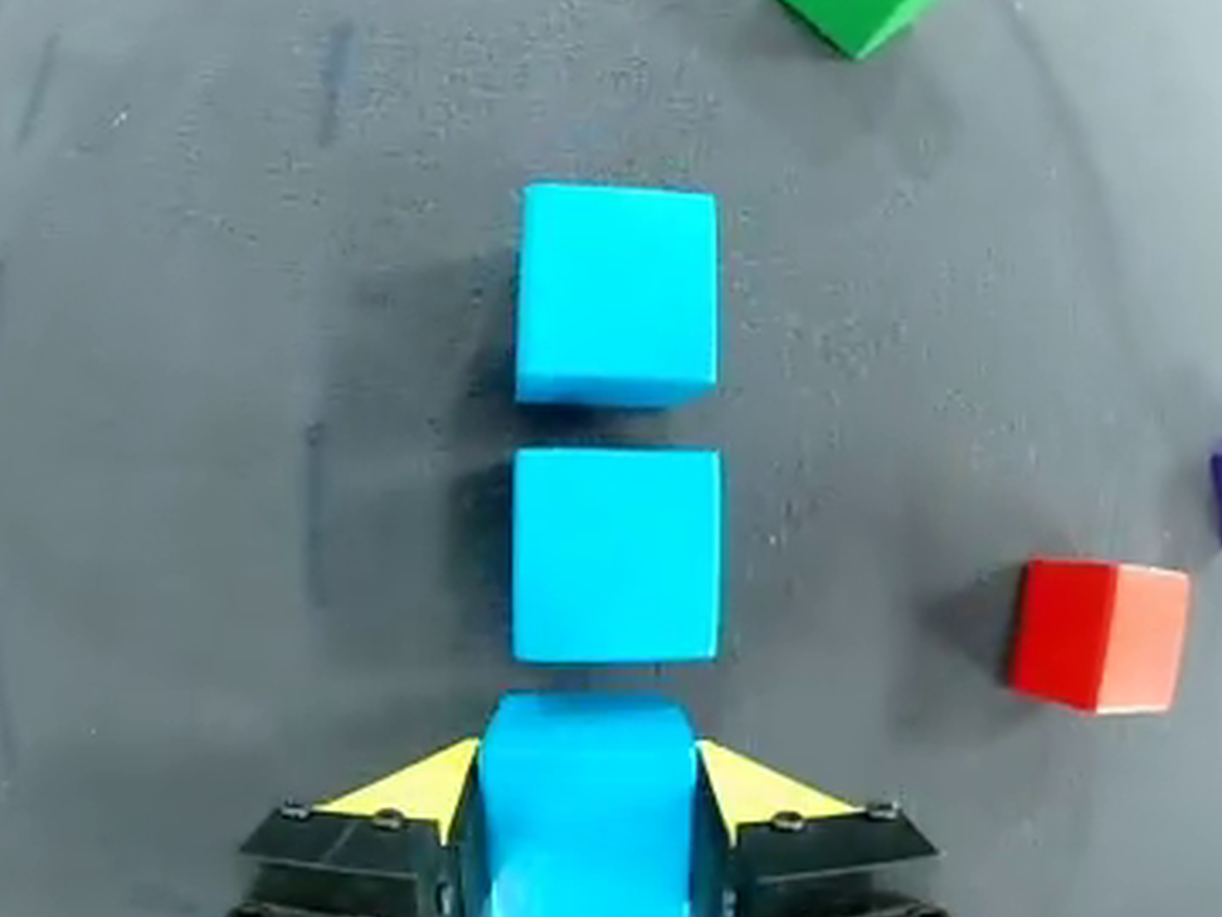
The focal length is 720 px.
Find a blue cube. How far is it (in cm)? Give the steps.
Position in the image: (616, 320)
Edge pixels: (521, 295), (714, 295)
Size in the image = 714 - 521 = 193 px
Actual size ≈ 2.9 cm
Depth = focal length × actual size / size in the image = 720 × 2.9 / 193 = 10.8 cm
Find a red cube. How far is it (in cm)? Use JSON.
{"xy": [1101, 643], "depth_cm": 11.2}
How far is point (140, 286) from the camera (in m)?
0.122
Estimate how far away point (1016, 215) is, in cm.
14.4
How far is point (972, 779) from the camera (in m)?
0.136
